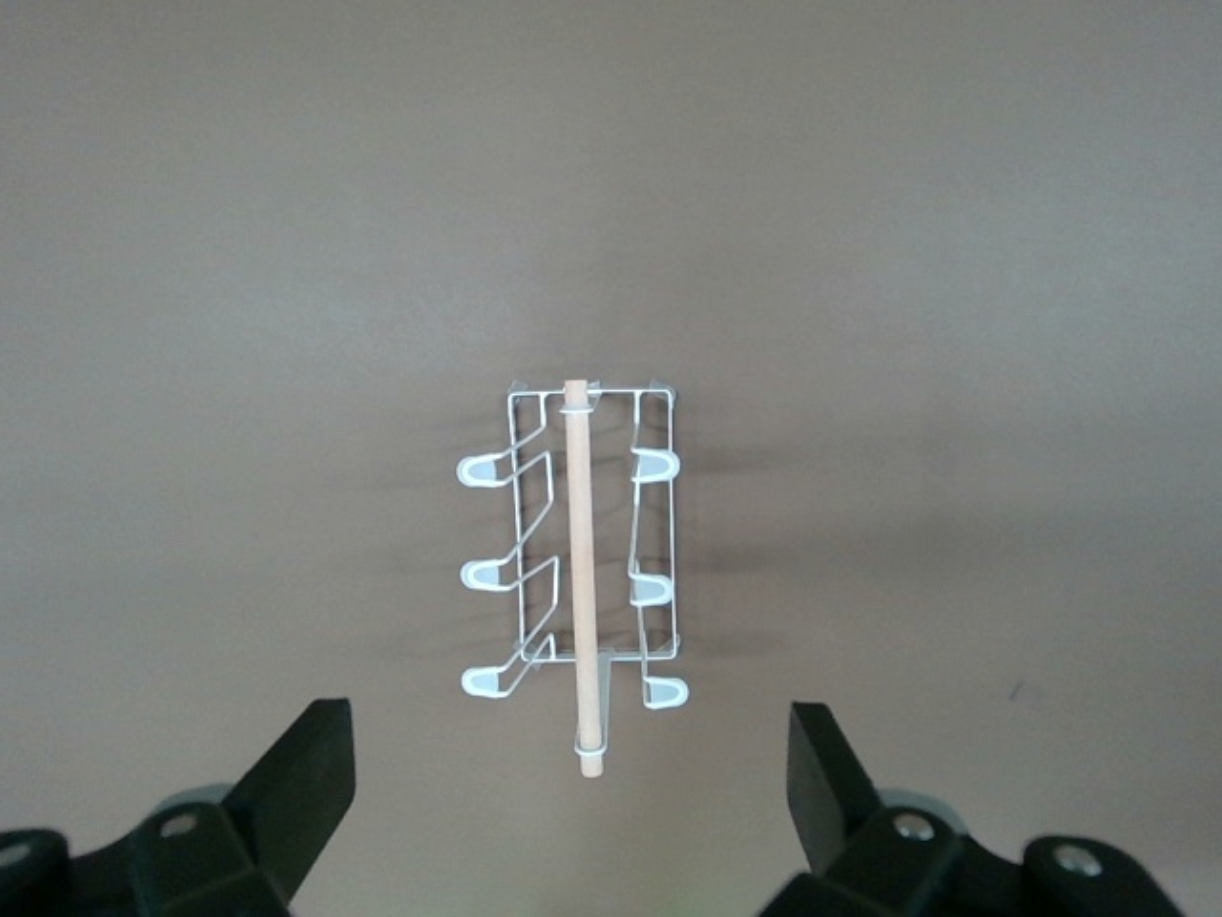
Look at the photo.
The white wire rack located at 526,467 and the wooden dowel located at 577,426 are 114 mm apart.
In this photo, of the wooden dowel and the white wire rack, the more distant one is the white wire rack.
